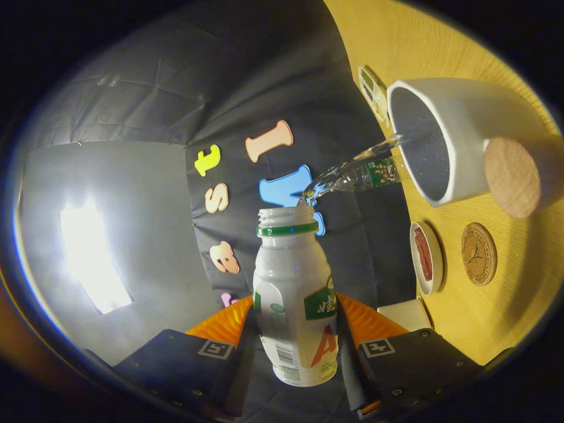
Looking through the camera, point 158,202 is about 127 cm away.
Looking through the camera, point 238,92 is about 83 cm away.
Looking through the camera, point 232,269 is about 114 cm away.
